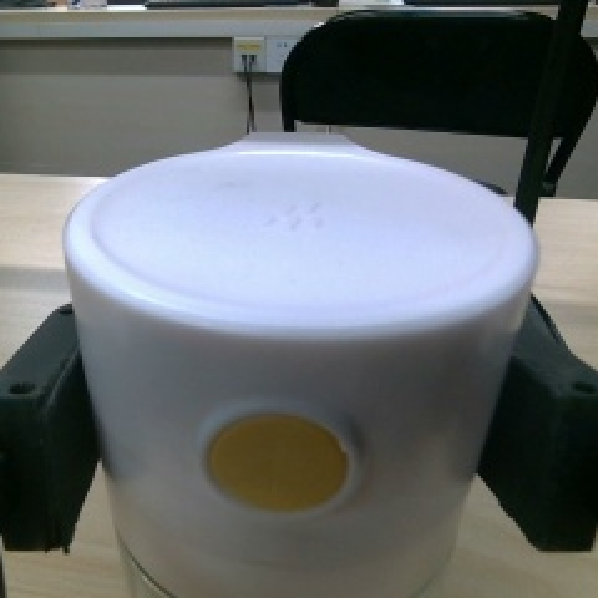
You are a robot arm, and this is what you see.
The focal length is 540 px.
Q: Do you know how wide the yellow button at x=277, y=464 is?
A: 0.016m.
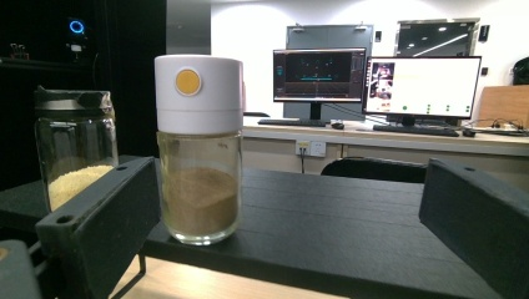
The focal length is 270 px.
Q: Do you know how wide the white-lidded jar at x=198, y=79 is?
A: 0.052m.
